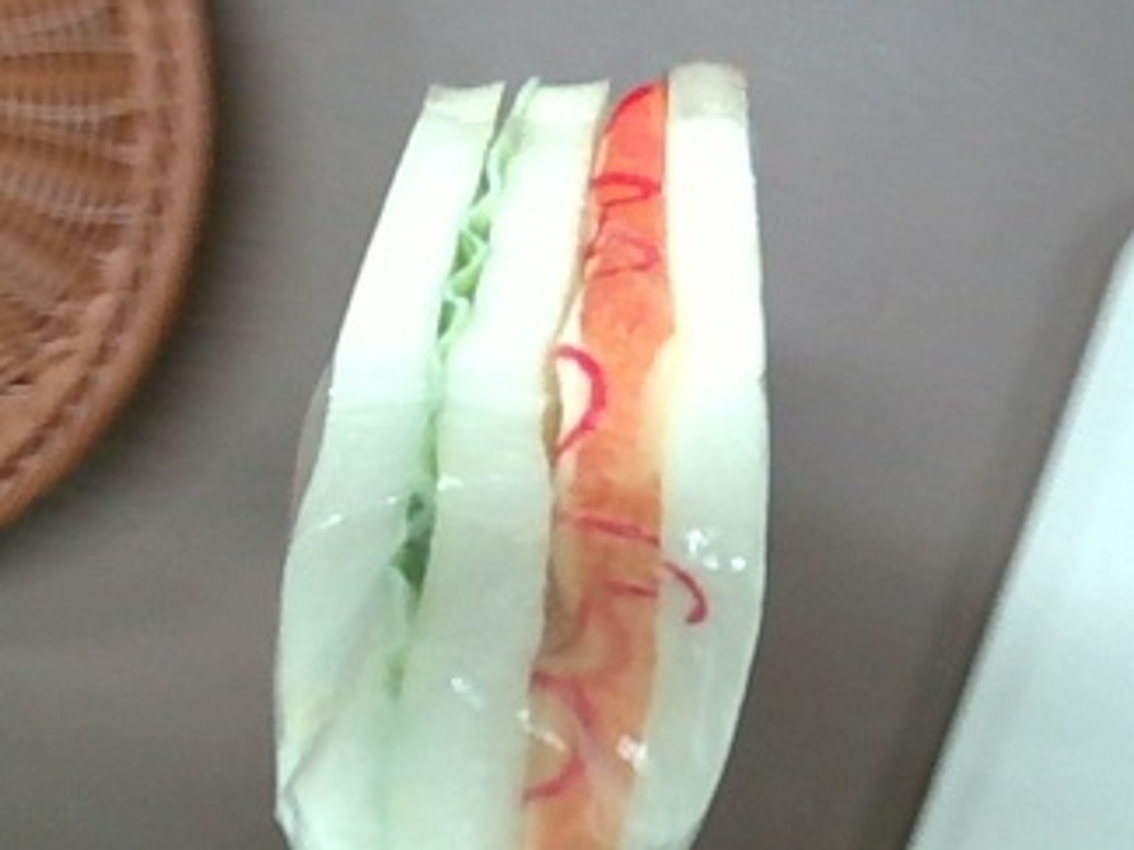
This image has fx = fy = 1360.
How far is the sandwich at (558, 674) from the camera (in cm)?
12.9
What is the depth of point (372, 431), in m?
0.14
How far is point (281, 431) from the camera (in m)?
0.44
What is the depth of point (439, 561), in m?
0.13
